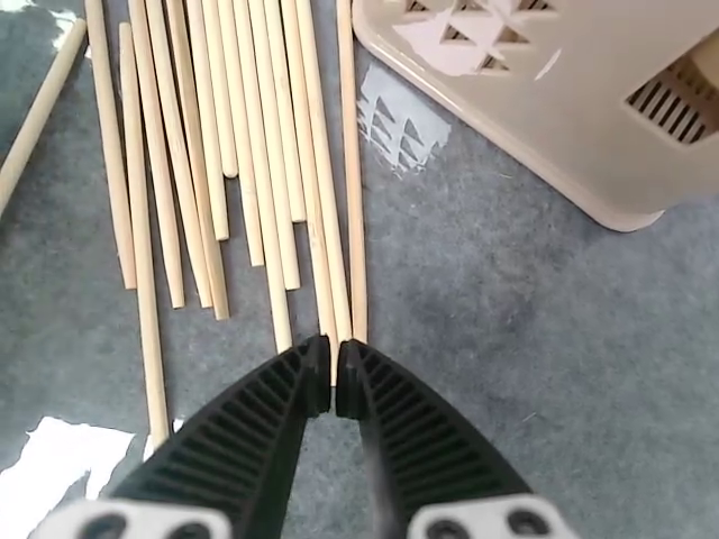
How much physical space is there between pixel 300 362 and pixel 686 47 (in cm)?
11.5

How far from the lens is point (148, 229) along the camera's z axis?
0.18m

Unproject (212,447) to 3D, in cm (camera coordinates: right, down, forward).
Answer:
(-2.8, 3.2, 9.1)

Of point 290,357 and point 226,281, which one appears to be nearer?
point 290,357

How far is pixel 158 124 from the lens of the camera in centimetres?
18.5

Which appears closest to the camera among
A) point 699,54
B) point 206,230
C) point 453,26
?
point 699,54

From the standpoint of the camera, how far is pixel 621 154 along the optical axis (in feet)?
0.53

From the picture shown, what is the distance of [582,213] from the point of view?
20.0cm

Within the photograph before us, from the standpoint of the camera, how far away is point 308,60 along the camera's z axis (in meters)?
0.19

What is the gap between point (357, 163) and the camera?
0.626ft

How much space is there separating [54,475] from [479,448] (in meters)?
0.15

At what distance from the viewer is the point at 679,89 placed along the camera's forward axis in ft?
0.54

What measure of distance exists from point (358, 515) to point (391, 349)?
0.192 feet

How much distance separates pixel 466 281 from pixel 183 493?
0.13 metres

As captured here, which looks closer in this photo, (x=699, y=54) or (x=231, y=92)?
(x=699, y=54)

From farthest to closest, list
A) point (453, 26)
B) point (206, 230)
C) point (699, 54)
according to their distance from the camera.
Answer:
point (206, 230) > point (453, 26) > point (699, 54)

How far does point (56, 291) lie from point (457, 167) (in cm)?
15.3

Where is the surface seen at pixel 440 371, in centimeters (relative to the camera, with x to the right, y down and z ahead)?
(2.6, 3.7, 18.7)

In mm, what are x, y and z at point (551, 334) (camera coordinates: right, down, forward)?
(68, 24, 193)

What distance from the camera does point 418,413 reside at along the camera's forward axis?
0.336 ft

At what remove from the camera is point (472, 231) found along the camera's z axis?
0.20 metres

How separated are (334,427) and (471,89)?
0.429 feet

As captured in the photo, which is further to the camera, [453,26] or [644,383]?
[644,383]
